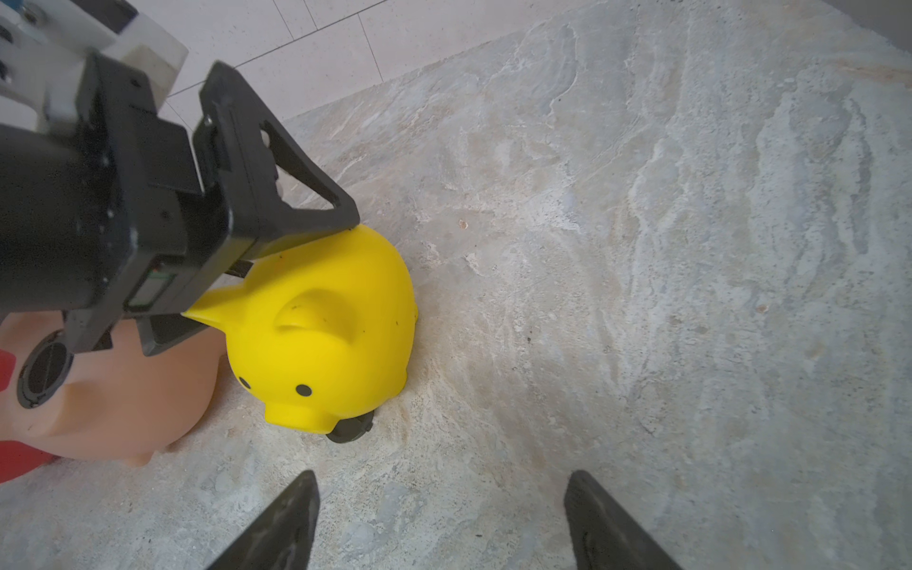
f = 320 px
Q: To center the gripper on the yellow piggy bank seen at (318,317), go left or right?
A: left
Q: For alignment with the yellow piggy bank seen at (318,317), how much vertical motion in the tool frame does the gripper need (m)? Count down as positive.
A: -0.015
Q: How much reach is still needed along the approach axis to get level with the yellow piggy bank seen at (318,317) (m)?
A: 0.068
